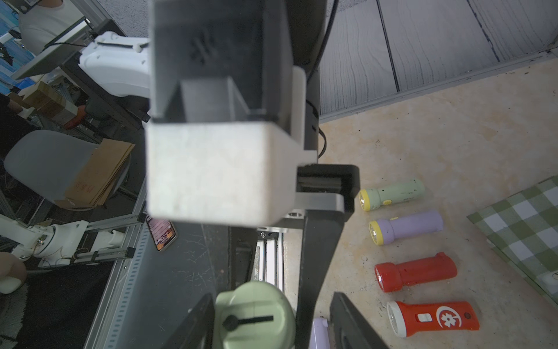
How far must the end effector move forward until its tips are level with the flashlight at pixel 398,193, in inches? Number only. 11.4
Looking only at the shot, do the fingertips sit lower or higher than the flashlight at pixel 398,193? lower
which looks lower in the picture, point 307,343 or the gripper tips point 307,343
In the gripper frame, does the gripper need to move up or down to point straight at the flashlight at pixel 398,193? down
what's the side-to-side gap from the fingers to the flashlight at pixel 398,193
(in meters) right 0.248
